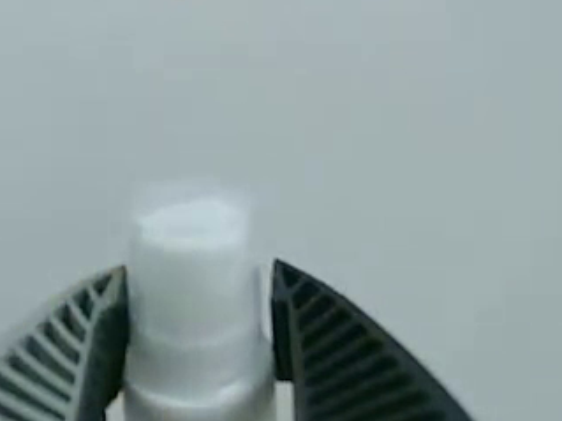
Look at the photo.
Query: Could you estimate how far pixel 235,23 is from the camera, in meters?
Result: 0.551 meters
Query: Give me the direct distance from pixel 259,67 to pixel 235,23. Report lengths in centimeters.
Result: 4.0 centimeters
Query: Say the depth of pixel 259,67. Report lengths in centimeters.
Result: 57.4 centimeters
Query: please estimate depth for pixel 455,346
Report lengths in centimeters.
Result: 74.8 centimeters
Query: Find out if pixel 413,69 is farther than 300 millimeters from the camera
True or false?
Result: true
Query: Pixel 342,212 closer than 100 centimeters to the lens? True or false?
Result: true
